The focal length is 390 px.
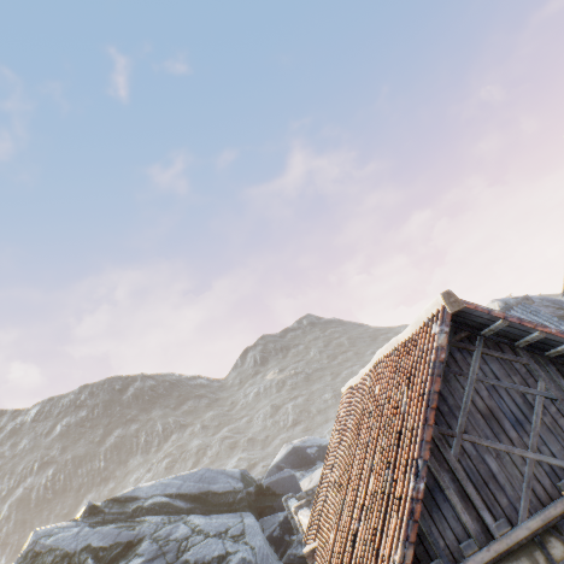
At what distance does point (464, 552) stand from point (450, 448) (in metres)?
1.17

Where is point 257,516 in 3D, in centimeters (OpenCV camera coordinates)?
(-149, 1317, 2245)

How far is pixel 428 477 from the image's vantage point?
552cm

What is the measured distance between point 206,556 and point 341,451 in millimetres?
11755

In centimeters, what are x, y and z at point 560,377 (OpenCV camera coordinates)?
(418, 143, 619)

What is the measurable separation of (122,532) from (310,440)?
17699mm

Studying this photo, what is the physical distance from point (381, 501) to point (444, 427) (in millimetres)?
1393

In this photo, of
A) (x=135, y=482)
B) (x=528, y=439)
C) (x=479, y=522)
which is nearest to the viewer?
(x=479, y=522)

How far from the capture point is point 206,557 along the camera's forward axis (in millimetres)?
17295

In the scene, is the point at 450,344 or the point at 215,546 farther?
the point at 215,546

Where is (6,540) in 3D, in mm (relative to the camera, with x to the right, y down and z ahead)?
(-46861, 43707, 64964)

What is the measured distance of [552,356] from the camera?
20.5ft

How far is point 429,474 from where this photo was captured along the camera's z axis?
18.2ft

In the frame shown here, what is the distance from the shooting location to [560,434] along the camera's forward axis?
5.87 m

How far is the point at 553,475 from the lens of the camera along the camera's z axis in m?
5.64

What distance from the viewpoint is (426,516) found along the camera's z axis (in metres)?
5.32

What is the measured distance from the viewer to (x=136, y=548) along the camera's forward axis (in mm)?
18148

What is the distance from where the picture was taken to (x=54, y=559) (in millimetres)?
17969

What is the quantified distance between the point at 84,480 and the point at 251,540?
74.4 metres

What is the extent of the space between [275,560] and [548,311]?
1916cm

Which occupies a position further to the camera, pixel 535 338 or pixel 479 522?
pixel 535 338

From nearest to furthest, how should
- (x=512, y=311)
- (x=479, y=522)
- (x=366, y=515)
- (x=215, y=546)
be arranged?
(x=479, y=522) → (x=366, y=515) → (x=512, y=311) → (x=215, y=546)

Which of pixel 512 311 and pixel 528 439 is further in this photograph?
pixel 512 311
